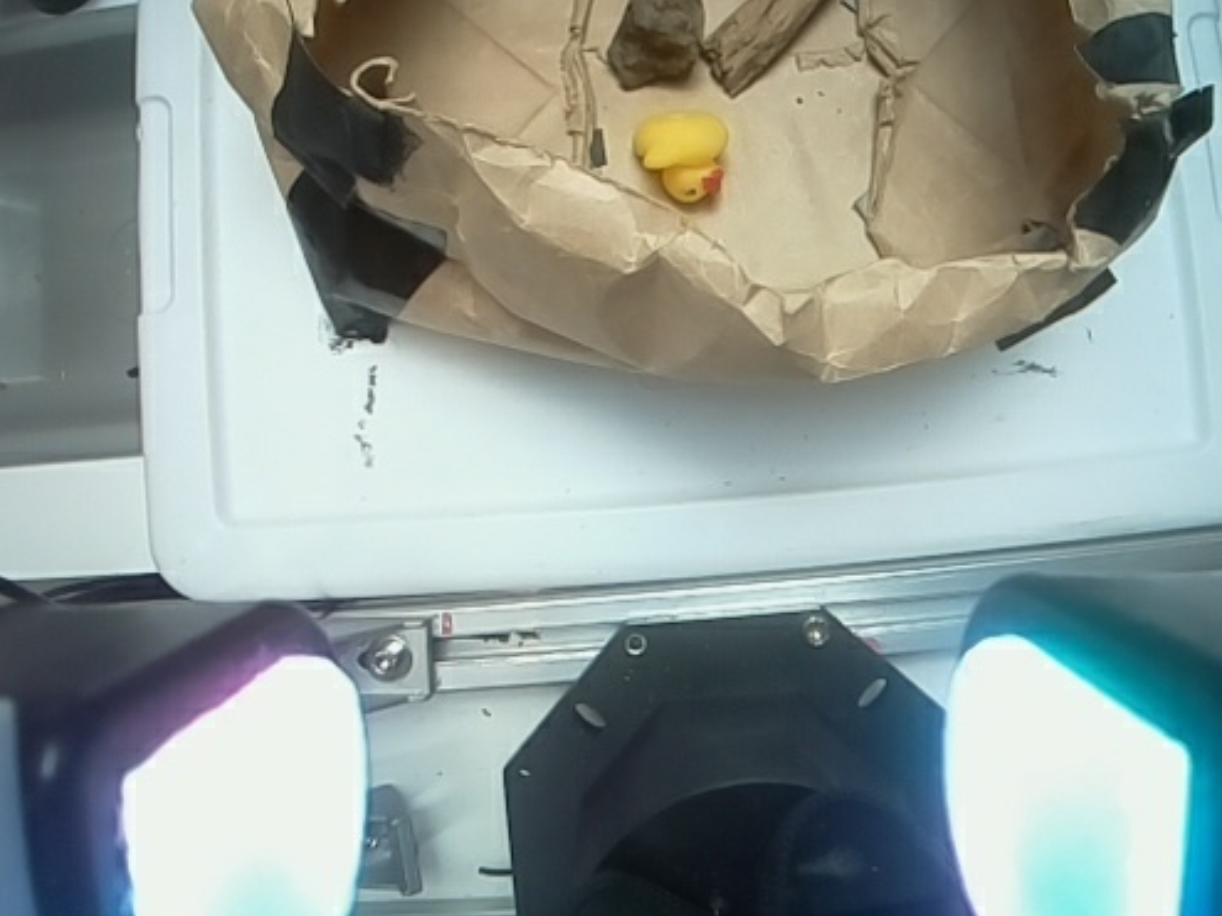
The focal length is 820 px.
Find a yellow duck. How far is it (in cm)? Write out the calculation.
Pixel: (677, 144)
Opposite edges: (680, 114), (680, 201)
Size in pixels = 201 − 114 = 87 px
True size ≈ 3.0 cm
Distance from the camera = focal length × true size / size in pixels = 820 × 3.0 / 87 = 28.3 cm
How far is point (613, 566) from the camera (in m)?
0.29
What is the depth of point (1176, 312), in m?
0.29
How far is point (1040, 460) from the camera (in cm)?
28.6
